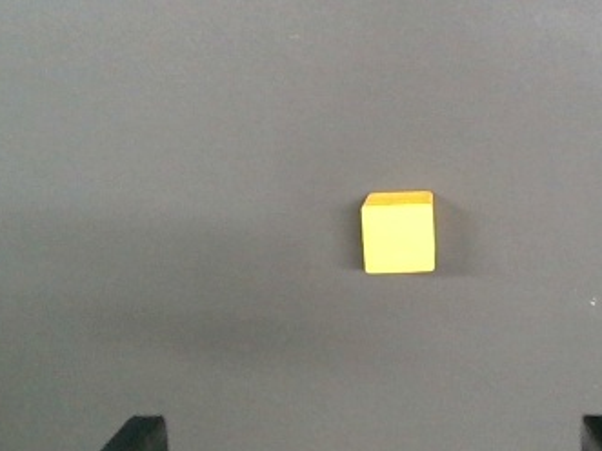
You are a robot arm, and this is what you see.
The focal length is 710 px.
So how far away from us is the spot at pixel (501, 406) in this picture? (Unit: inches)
Roughly 22.3 inches.

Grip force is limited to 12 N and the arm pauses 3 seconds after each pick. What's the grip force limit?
The grip force limit is 12 N.

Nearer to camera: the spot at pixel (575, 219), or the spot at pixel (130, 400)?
The spot at pixel (575, 219).

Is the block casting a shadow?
Yes, it is.

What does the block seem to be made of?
Painted wood, it seems

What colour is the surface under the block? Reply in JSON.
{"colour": "grey"}

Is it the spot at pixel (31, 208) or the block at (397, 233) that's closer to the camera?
The block at (397, 233).

